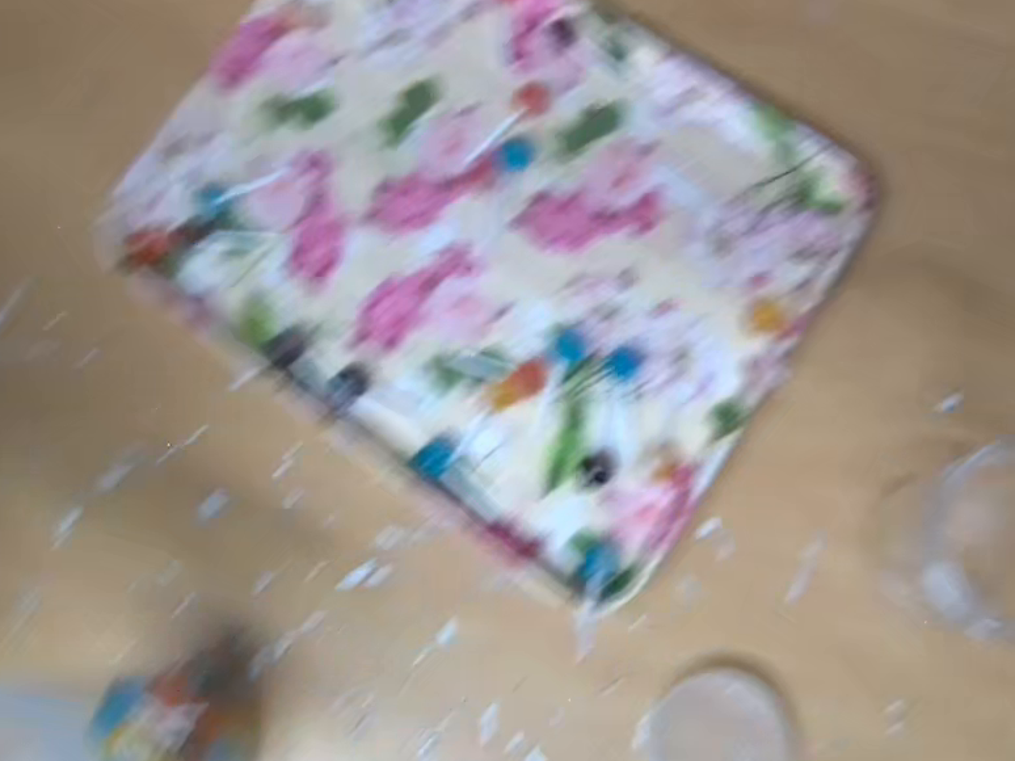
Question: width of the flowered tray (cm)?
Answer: 21.6cm

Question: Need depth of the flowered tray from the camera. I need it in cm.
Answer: 40.4cm

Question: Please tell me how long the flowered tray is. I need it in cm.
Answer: 30.2cm

